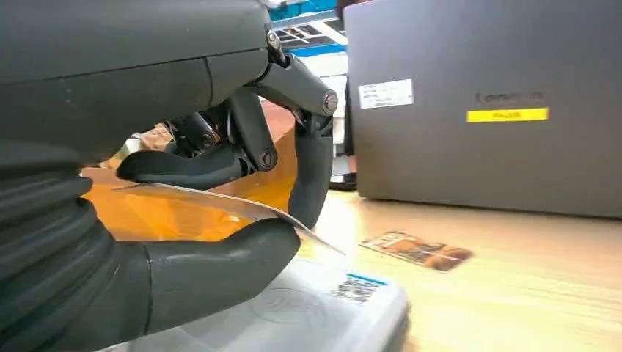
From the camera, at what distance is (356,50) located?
1.030 feet

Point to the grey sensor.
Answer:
[316, 308]

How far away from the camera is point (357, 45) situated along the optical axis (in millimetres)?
313

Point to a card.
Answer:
[221,202]
